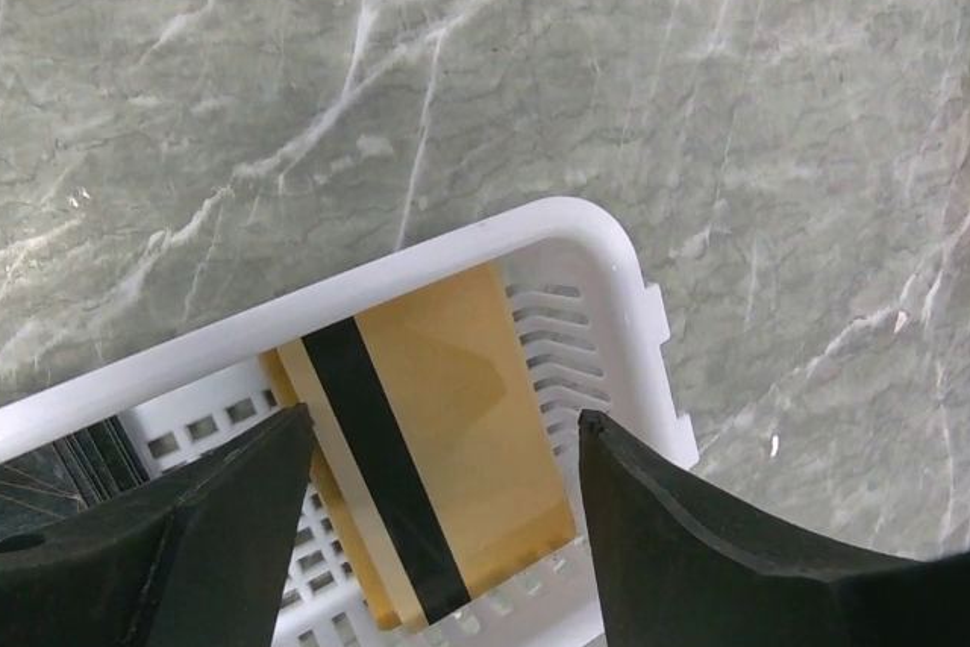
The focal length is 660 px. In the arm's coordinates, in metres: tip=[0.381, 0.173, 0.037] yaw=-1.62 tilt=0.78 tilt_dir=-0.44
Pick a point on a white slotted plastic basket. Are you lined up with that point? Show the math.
White slotted plastic basket: at (267, 337)
Going straight down, the gripper lands at: (418, 404)
Offset right in the image ≈ -0.036 m
Offset up in the image ≈ 0.022 m
Image right, in the arm's axes = (cos(yaw), sin(yaw)) = (cos(-1.62), sin(-1.62)) = (-0.049, -0.999)
Image up, in the arm's axes = (-sin(yaw), cos(yaw)) = (0.999, -0.049)
Move = offset right × image right + offset up × image up = -0.036 × (-0.049, -0.999) + 0.022 × (0.999, -0.049) = (0.024, 0.035) m
Goal = tip + move = (0.381, 0.173) + (0.024, 0.035) = (0.405, 0.208) m
Distance to move = √(0.024² + 0.035²) = 0.042 m
Lined up (within 0.02 m)? 0.042 ≥ 0.02, so no
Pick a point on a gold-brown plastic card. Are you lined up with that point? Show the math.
Gold-brown plastic card: at (478, 382)
Going straight down, the gripper lands at: (418, 404)
Offset right in the image ≈ 0.017 m
Offset up in the image ≈ 0.005 m
Image right, in the arm's axes = (cos(yaw), sin(yaw)) = (cos(-1.62), sin(-1.62)) = (-0.049, -0.999)
Image up, in the arm's axes = (-sin(yaw), cos(yaw)) = (0.999, -0.049)
Move = offset right × image right + offset up × image up = 0.017 × (-0.049, -0.999) + 0.005 × (0.999, -0.049) = (0.004, -0.017) m
Goal = tip + move = (0.381, 0.173) + (0.004, -0.017) = (0.385, 0.156) m
Distance to move = √(0.004² + (-0.017)²) = 0.017 m
Lined up (within 0.02 m)? 0.017 < 0.02, so yes
